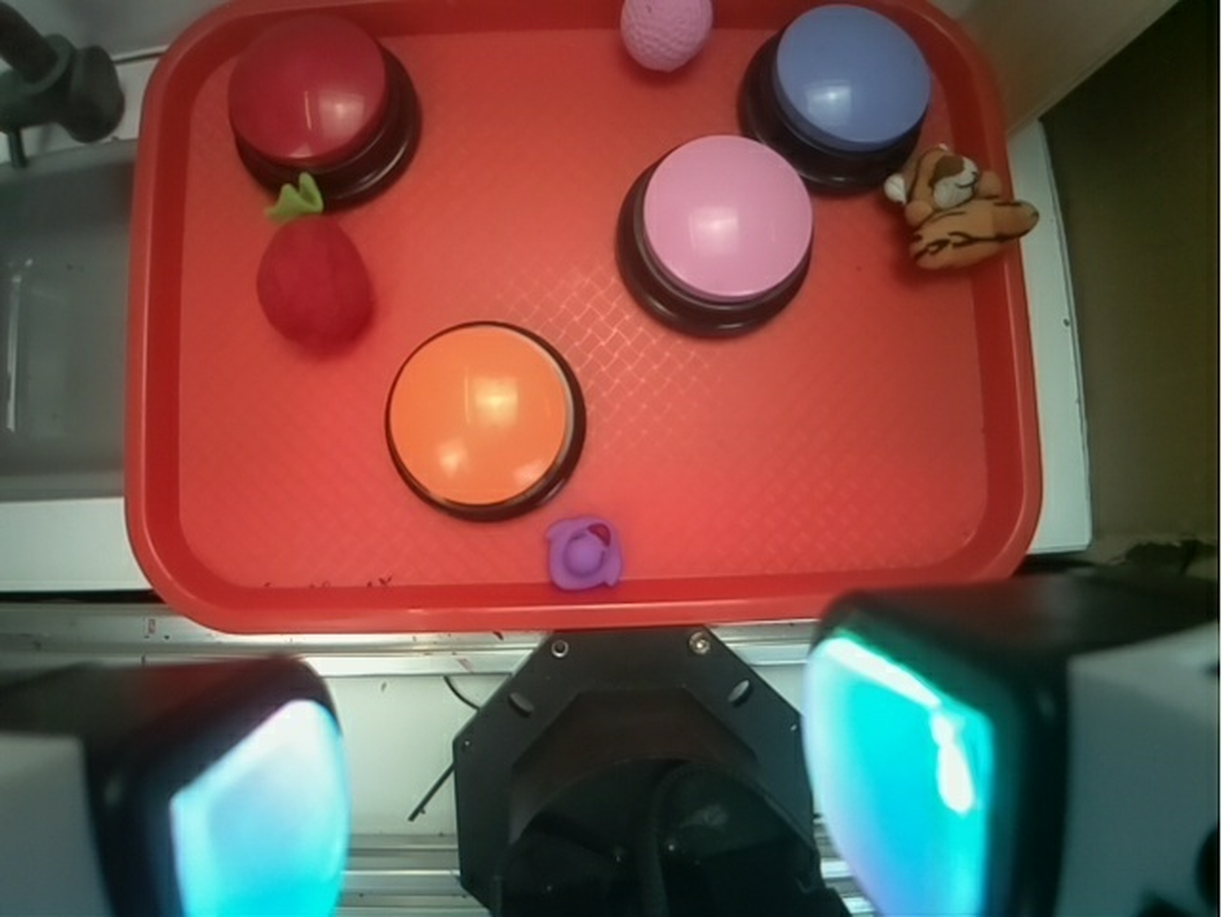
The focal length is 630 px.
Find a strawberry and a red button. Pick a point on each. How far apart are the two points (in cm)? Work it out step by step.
Strawberry: at (310, 285), depth ≈ 24.9 cm
Red button: at (310, 98), depth ≈ 26.0 cm
Difference in the image plane ≈ 8.6 cm
Depth difference = 26.0 - 24.9 = 1.1 cm
Total distance = sqrt(difference in the image plane^2 + depth difference^2) = sqrt(8.6^2 + 1.1^2) = 8.7 cm
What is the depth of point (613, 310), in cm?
28.9
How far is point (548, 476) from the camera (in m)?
0.258
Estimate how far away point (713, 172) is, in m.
0.254
